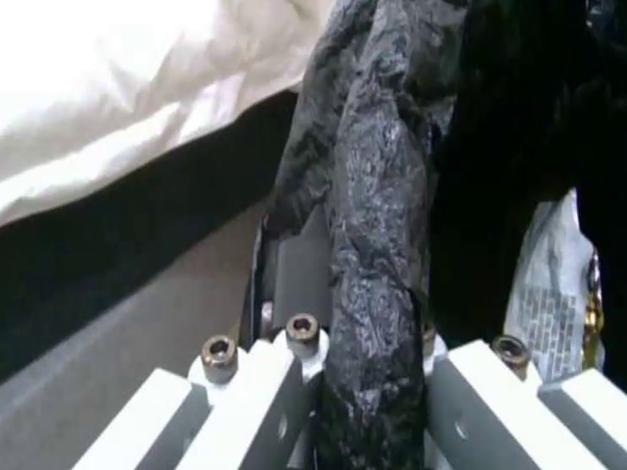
**What's the depth of the point at (28, 336) in this frame?**
approximately 37 cm

**Give the pixel coordinates of a silvery wrapper.**
(555, 287)

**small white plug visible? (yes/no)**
no

**From this vantage point, how far off is the point at (122, 375)?**
approximately 48 cm

